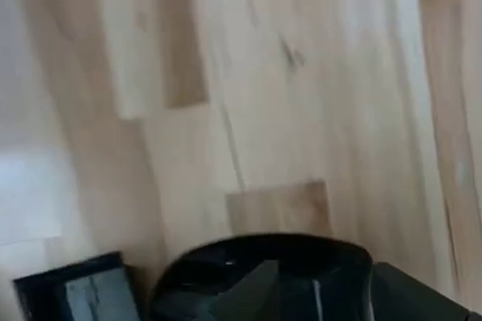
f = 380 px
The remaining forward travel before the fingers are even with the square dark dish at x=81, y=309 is 5.2 cm.
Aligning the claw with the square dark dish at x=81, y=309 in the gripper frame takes 10.9 cm to the left and 4.5 cm down.
